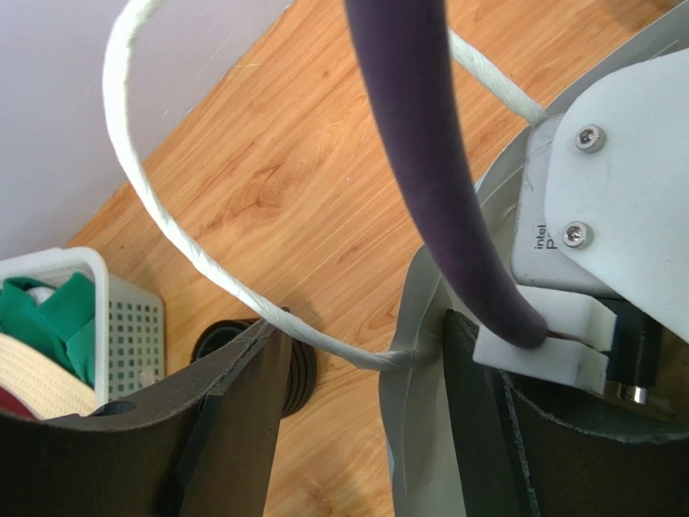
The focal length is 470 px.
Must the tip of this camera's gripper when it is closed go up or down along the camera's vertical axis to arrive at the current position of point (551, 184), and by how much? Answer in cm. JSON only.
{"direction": "up", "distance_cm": 3.6}

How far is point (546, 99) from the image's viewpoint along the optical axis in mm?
367

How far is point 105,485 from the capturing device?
2.04 inches

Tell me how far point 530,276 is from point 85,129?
515 millimetres

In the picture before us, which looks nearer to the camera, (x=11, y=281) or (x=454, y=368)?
(x=454, y=368)

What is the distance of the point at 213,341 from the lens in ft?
1.26

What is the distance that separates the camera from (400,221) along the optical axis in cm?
40.9

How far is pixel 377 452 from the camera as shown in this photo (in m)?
0.39

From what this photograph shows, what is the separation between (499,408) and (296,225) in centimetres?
38.5

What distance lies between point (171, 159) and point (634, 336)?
0.54 meters

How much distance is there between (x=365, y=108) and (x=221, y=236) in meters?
0.20

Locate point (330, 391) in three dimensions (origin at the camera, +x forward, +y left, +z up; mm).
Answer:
(416, 12, -119)

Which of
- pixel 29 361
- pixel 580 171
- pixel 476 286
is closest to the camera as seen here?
pixel 476 286

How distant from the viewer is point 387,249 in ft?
1.35

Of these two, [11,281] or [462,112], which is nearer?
[462,112]

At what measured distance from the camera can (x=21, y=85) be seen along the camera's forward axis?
1.388ft

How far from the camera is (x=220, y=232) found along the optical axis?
1.627ft

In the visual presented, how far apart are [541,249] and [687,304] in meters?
0.03

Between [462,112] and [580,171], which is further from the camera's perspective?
[462,112]

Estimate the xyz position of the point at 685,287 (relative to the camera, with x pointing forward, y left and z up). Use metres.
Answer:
(0.073, -0.056, -0.005)

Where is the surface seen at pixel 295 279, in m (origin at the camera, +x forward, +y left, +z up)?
(0.448, 0.046, -0.020)

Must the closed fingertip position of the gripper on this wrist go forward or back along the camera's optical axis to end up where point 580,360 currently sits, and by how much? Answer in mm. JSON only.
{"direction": "back", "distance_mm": 70}

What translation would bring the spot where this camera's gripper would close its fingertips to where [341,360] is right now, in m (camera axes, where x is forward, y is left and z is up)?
(0.266, 0.009, -0.071)

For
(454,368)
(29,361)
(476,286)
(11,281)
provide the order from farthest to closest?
(11,281)
(29,361)
(454,368)
(476,286)

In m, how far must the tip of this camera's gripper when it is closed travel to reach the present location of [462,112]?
0.30

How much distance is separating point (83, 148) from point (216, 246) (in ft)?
0.58

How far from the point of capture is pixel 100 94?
1.533 ft
